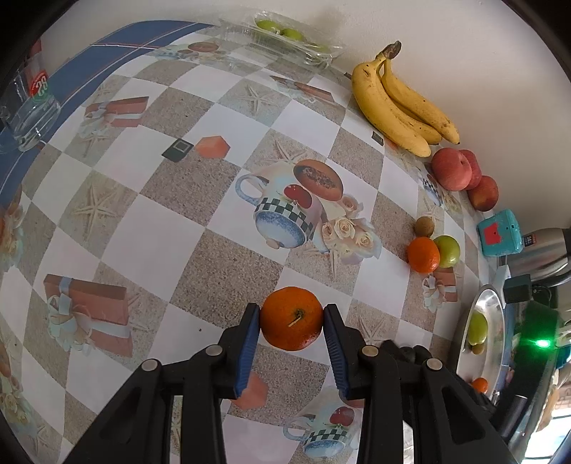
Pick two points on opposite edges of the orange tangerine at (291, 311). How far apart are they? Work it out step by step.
True size ≈ 3.6 cm
Opposite edges: (291, 286), (291, 351)
Apparent size = 351 − 286 = 65 px
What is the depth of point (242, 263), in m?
0.157
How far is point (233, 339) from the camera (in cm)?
8.5
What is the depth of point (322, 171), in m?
0.202
